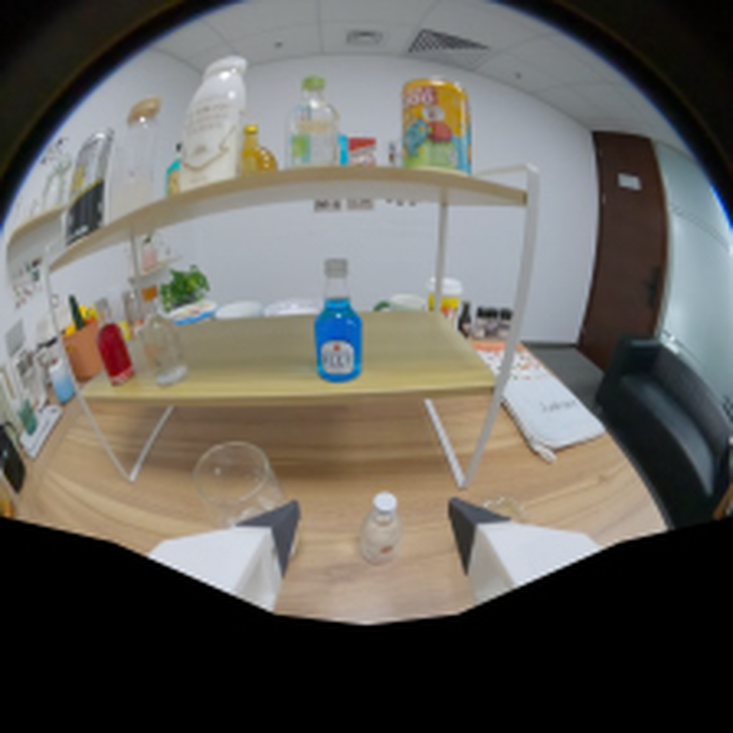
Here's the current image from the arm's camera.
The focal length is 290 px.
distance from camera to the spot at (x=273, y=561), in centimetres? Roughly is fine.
9
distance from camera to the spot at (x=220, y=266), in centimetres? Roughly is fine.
181
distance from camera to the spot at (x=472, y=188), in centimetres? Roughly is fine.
16
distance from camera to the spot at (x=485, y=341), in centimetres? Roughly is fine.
70
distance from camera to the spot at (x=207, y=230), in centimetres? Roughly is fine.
166
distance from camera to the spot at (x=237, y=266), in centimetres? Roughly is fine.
183
